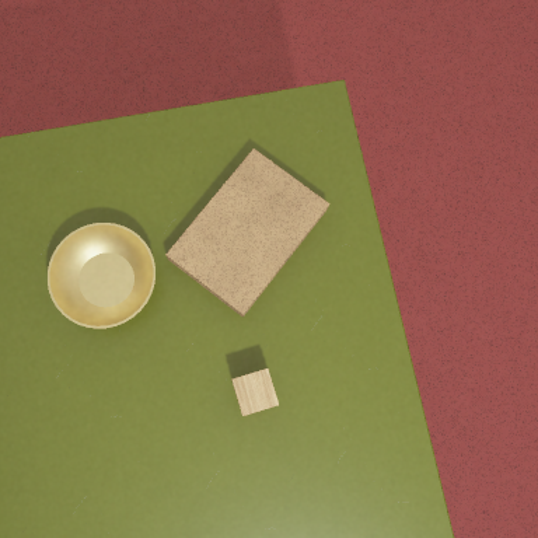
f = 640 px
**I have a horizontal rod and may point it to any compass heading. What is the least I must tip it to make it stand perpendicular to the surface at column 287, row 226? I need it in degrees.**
90 deg

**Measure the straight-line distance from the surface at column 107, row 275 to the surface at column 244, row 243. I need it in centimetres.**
18 centimetres

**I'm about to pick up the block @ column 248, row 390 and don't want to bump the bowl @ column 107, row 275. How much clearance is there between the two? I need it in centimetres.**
14 centimetres

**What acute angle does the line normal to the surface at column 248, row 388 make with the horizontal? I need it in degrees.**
90 deg

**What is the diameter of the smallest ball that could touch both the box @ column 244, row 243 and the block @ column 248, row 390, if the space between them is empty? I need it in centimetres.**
7 centimetres

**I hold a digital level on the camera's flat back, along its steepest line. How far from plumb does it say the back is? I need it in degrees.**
77 deg

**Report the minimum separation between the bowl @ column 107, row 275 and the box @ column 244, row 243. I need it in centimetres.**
2 centimetres

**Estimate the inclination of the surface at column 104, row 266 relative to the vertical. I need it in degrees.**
90 deg

